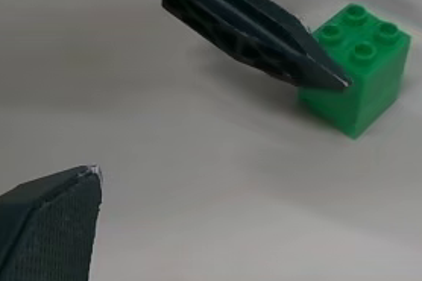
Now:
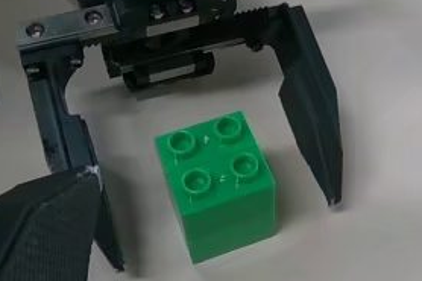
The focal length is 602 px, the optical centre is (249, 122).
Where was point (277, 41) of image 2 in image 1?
moved
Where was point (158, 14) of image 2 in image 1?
moved
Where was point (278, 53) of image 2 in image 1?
moved
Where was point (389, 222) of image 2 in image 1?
out of view
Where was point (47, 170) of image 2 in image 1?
out of view
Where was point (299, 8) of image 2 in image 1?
moved
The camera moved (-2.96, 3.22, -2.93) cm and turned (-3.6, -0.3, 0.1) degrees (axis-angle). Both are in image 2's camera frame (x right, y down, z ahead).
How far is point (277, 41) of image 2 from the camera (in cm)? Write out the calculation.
Match in image 1: it moved, so can't triangulate
Depth ≈ 23.4 cm
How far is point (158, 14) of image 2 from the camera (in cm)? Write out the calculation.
Match in image 1: it moved, so can't triangulate
Depth ≈ 19.9 cm
